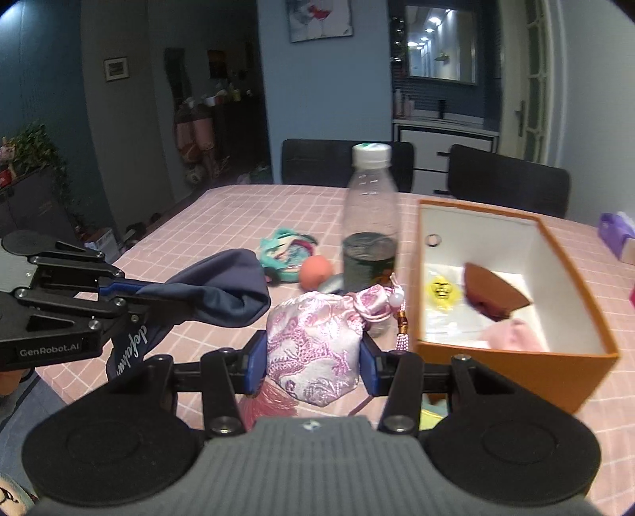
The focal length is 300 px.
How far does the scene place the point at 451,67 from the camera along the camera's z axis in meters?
1.808

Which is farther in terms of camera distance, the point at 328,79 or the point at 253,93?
the point at 253,93

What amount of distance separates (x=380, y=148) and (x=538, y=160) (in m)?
1.645

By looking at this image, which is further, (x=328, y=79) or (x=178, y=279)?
(x=328, y=79)

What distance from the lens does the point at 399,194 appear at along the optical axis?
2.436 ft

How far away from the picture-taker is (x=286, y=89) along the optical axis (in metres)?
1.845

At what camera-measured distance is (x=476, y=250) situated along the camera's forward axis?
0.433m

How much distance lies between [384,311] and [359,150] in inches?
6.30

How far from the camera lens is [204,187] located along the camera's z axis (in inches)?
114.64

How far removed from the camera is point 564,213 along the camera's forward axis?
63.4 centimetres

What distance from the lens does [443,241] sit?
1.457 ft

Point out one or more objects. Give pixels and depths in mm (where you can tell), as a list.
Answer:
- orange ball [315,270]: 409 mm
- clear plastic bottle [371,222]
- pink cloth [512,335]: 285 mm
- orange box [516,365]: 182 mm
- pink brocade pouch [313,345]: 135 mm
- teal plush doll [283,250]: 483 mm

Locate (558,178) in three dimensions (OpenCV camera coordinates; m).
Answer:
(0.724, -0.264, 0.619)

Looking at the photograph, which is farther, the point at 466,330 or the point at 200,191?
the point at 200,191

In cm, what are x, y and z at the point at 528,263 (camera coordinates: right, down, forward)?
(35.3, -0.8, 39.2)

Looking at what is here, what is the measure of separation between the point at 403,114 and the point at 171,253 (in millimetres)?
2203

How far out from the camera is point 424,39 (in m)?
1.719

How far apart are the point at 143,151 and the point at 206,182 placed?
2.669ft
